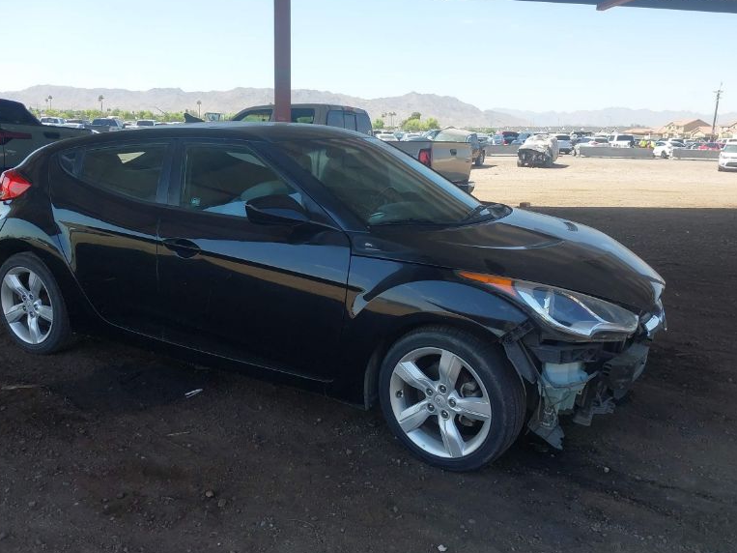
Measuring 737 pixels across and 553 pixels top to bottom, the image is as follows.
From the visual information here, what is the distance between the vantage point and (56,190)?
13.6ft

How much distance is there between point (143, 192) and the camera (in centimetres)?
381

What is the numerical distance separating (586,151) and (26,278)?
45.4 m

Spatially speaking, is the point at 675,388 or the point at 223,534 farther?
the point at 675,388

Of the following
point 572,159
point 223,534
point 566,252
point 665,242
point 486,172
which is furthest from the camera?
point 572,159

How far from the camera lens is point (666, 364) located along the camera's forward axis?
443 cm

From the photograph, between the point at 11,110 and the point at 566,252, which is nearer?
the point at 566,252

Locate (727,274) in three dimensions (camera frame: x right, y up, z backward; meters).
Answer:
(4.09, 0.03, -7.12)

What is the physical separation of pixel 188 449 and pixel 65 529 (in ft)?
2.53

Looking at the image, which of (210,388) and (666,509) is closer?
(666,509)

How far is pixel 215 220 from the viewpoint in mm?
3537

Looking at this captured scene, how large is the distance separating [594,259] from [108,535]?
274cm

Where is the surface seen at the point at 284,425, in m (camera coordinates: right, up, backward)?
(-0.48, -0.85, -3.54)

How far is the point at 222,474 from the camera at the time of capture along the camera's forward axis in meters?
3.07

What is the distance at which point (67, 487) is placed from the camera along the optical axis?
2.91 m

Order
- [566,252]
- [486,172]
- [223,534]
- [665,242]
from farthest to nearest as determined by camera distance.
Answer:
[486,172]
[665,242]
[566,252]
[223,534]

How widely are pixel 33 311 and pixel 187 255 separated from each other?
1600 millimetres

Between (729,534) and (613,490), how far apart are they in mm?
487

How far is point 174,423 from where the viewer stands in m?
3.54

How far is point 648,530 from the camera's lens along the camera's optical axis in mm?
2686

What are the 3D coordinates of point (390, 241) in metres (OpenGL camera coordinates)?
(0.11, 0.18, -3.18)

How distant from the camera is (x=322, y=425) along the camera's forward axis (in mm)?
3552

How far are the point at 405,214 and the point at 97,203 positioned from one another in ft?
6.45
